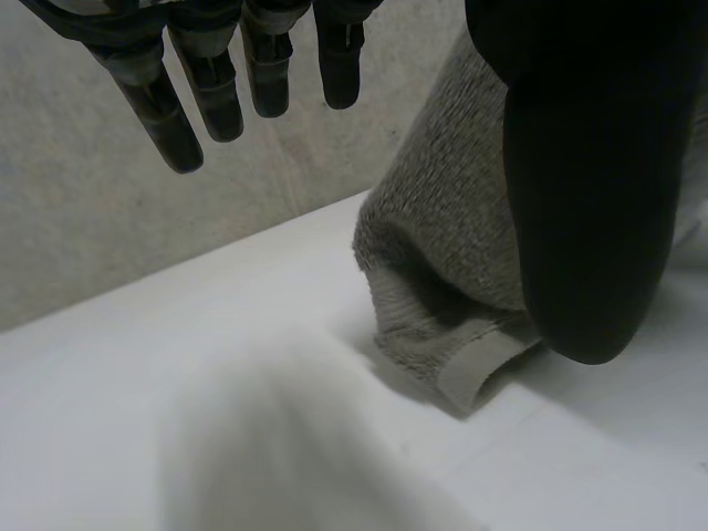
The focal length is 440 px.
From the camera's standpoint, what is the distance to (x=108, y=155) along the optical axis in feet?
1.849

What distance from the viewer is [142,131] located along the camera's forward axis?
22.66 inches

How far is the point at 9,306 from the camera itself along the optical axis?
0.551 metres

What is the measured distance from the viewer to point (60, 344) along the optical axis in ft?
1.566

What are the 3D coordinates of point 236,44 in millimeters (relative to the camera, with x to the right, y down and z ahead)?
(-166, -314, 604)

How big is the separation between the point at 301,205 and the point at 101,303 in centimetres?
31.9

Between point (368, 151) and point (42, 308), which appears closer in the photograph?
point (42, 308)

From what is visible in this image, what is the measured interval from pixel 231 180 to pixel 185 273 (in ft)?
0.511

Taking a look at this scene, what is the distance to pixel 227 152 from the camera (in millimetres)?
632

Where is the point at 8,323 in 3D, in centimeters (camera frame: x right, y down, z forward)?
(-44.6, 7.0, 55.3)

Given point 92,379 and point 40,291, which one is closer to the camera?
point 92,379

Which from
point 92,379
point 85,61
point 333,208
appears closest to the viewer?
point 92,379

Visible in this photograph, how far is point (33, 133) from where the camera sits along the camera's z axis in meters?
0.523

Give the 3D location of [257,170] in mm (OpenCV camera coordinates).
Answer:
(-148, -149, 658)

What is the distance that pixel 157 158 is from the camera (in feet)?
1.940

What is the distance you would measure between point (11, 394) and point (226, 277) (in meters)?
0.238

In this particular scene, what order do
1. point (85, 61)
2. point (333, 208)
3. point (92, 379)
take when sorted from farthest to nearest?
point (333, 208)
point (85, 61)
point (92, 379)

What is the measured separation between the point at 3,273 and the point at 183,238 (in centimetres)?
21.7

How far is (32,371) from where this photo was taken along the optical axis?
0.437 m

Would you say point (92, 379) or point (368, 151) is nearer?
point (92, 379)

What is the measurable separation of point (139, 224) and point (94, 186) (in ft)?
0.236

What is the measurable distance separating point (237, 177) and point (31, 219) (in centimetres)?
26.5

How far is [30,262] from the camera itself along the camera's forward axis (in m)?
0.551
